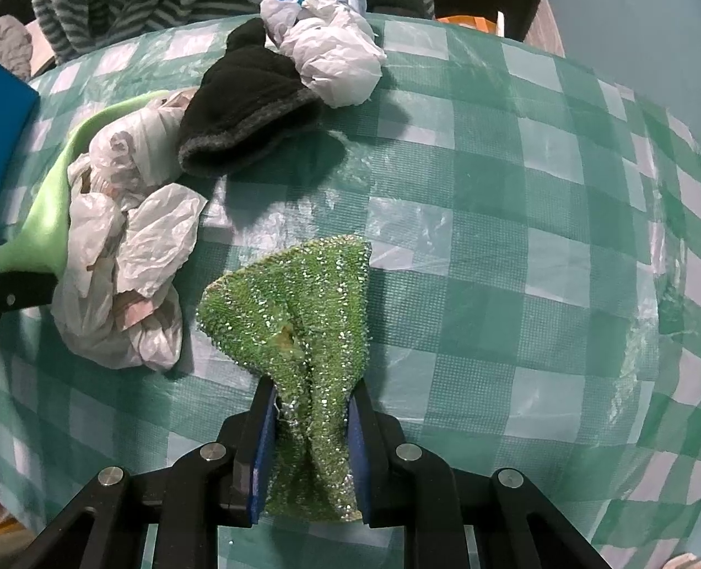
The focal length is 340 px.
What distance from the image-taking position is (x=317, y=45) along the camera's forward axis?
11.2cm

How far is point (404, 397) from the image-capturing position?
12.4 cm

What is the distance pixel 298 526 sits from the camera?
0.382ft

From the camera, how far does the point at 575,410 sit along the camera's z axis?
0.118m

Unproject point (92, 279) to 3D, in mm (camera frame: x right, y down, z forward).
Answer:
(-98, -3, 104)

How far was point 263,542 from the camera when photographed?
11.5 centimetres

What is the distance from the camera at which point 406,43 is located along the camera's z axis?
15.1cm

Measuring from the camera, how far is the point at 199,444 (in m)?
0.124

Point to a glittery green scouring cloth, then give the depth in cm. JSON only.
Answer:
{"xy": [304, 326], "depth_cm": 10.8}

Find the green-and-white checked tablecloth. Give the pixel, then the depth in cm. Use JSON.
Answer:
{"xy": [519, 221], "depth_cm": 13.3}

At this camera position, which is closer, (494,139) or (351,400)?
(351,400)

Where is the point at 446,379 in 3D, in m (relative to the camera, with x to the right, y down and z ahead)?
(0.038, 0.036, 0.124)

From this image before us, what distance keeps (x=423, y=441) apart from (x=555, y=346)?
6.8 cm

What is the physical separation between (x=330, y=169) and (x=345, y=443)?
4.24 inches

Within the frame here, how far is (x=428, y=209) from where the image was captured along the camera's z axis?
135mm

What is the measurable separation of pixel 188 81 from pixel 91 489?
0.199 meters

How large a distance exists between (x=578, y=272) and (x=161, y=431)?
0.200m

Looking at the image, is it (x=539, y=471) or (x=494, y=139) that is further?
(x=494, y=139)
